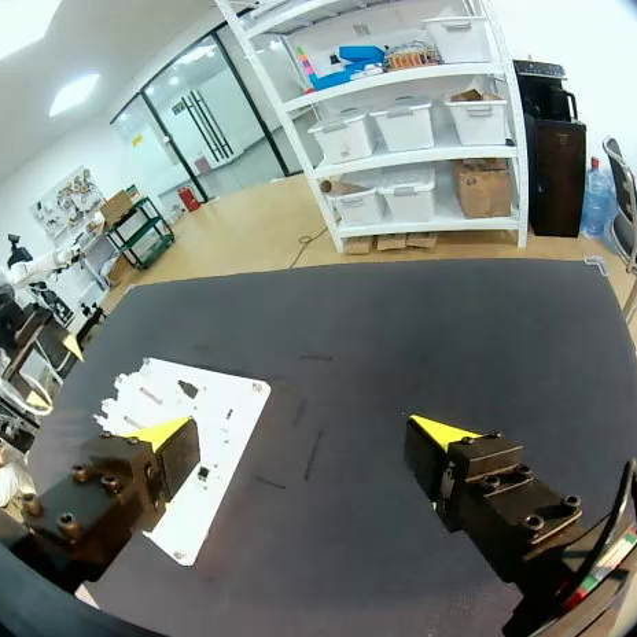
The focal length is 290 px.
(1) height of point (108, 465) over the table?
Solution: 234 millimeters.
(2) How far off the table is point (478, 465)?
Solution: 191 millimeters.
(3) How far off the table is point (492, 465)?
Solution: 187 millimeters.
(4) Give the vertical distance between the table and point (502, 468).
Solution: 184 millimeters.
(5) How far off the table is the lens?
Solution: 274 millimeters.
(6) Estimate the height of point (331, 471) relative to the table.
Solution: 0 millimeters.
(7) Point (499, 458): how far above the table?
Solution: 188 millimeters.
